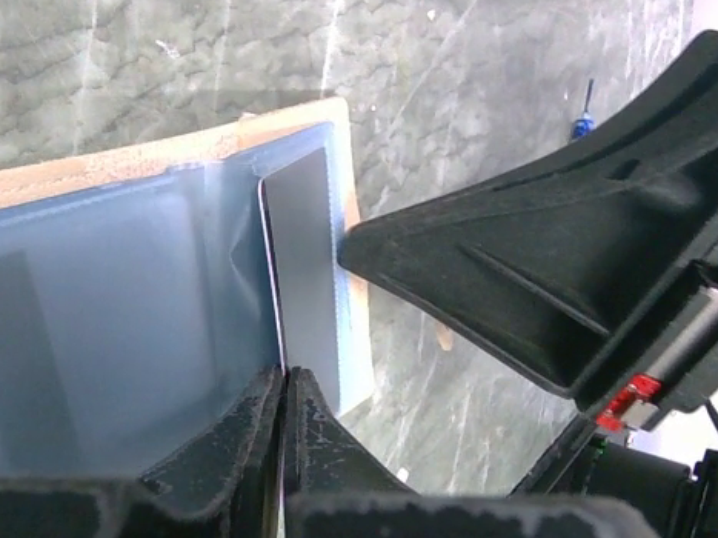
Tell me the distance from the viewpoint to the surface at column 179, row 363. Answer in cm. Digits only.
13.6

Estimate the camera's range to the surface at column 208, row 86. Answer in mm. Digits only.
153

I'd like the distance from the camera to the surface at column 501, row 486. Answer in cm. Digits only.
33.4

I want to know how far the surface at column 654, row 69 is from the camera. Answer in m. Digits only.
0.450

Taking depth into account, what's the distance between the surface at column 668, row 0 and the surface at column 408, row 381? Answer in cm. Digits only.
37.1

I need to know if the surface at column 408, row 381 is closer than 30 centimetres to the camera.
Yes

